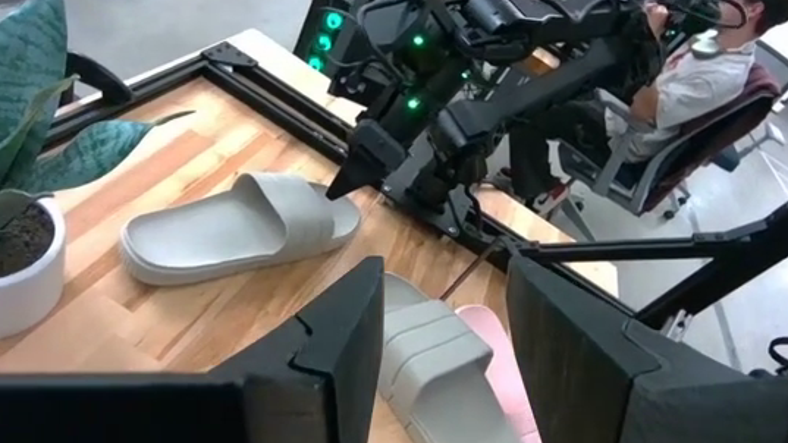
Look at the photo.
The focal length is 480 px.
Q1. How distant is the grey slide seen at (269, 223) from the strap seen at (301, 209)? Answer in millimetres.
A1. 44 millimetres

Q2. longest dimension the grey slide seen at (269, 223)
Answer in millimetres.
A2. 247 millimetres

